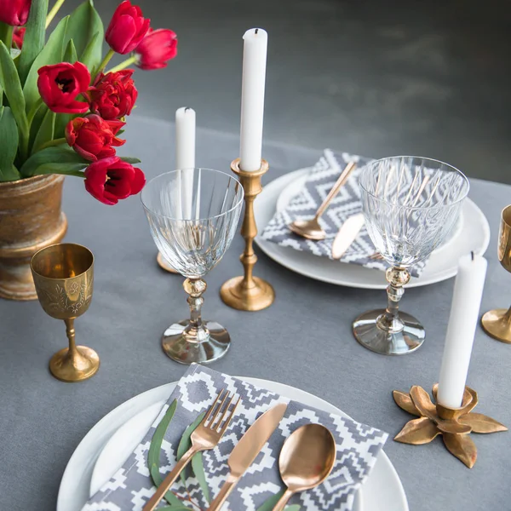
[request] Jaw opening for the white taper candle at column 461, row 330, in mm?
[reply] 21 mm
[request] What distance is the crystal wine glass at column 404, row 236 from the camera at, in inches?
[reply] 37.0 in
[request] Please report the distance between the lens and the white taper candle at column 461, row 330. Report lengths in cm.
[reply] 84.2 cm
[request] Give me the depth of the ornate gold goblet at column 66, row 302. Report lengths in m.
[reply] 0.900 m
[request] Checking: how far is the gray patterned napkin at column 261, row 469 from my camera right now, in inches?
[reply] 32.3 in
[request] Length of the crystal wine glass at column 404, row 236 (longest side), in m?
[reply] 0.179 m
